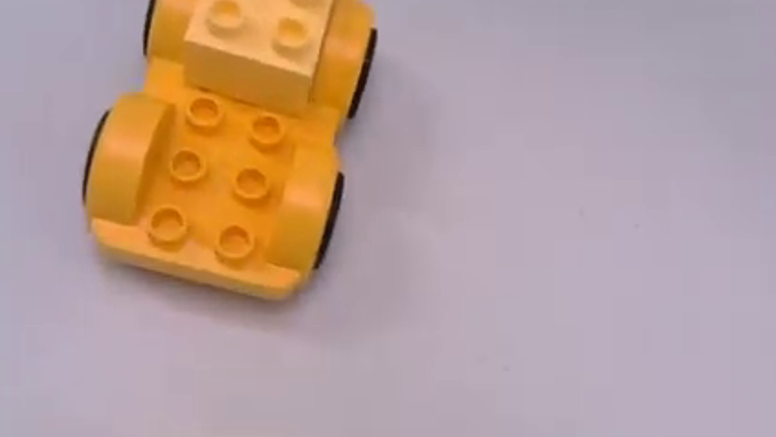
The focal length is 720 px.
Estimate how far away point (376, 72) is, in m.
0.227
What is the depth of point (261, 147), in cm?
18.5
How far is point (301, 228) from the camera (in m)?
0.172
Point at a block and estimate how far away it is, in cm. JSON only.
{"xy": [257, 28], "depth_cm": 17.7}
